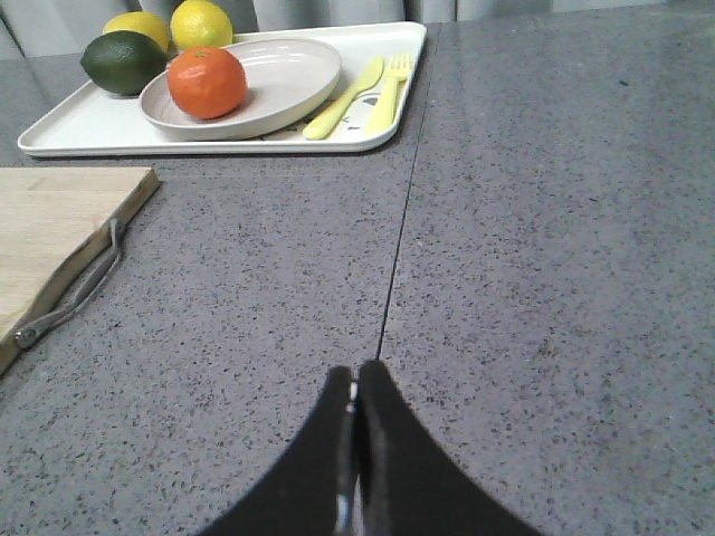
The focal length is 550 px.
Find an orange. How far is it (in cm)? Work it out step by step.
Position in the image: (205, 77)
Endpoints: (170, 91), (244, 72)
Span in the image = sqrt((244 - 170)^2 + (91 - 72)^2) = 76 px
Real span ≈ 6.9 cm
Distance = focal length * real span / span in the image = 550 * 6.9 / 76 = 49.9 cm
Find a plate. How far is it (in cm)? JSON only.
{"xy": [292, 73], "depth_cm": 59.7}
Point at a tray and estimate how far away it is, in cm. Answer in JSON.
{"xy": [93, 123], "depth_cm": 56.6}
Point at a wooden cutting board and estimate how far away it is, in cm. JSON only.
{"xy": [58, 211], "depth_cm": 41.9}
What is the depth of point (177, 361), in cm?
31.0
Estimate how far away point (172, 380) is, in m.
0.300
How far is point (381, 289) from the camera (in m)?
0.329
